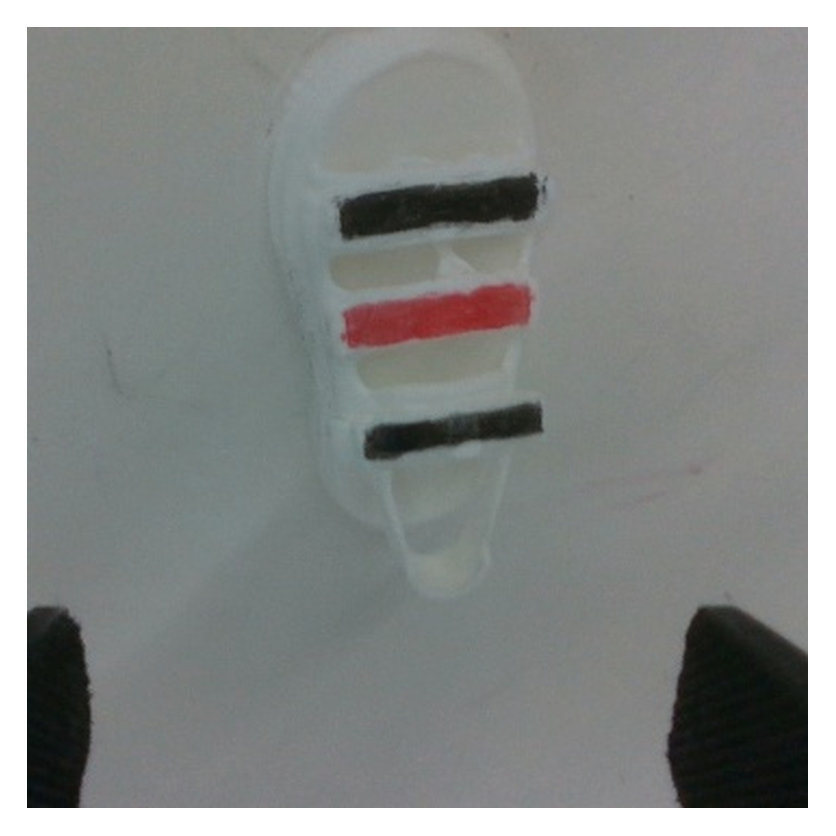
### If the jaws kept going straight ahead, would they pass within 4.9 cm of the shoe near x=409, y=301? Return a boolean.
True

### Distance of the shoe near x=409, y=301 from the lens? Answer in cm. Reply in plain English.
It's about 19.0 cm away.

